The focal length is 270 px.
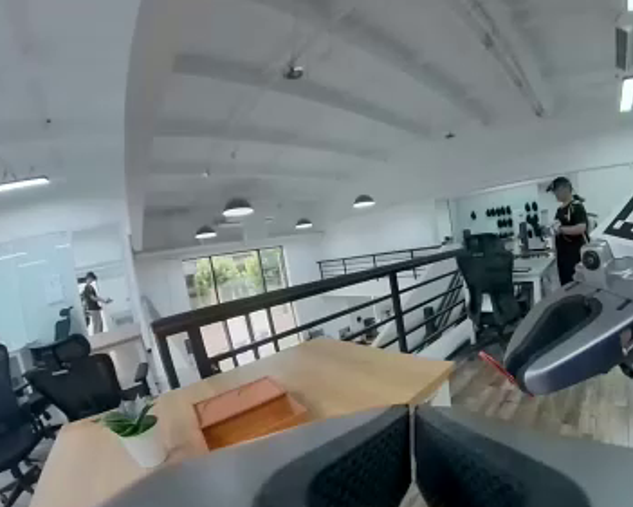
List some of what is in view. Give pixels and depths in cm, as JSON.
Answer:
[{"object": "box", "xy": [247, 408], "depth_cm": 68.3}]

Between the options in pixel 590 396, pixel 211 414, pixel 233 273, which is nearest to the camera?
pixel 211 414

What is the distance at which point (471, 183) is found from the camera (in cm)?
518.0

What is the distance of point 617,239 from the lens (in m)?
0.13

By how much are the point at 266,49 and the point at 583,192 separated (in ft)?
18.86

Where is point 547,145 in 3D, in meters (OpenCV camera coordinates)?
(4.287, -2.296, 3.870)

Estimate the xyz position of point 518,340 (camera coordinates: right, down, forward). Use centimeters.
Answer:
(15.9, 7.1, 17.1)

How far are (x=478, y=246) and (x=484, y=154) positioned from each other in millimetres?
4205

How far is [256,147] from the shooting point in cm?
549.0

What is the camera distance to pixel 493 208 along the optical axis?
17.167 ft

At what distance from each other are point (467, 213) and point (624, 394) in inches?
212.90

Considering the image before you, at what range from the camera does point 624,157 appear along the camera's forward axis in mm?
2702

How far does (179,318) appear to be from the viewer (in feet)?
4.13

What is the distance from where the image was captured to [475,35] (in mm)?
2276

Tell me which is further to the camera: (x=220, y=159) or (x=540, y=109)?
(x=220, y=159)

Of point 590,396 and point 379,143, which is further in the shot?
point 379,143

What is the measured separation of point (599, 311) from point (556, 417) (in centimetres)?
175.7

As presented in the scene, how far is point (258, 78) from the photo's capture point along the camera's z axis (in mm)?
3656
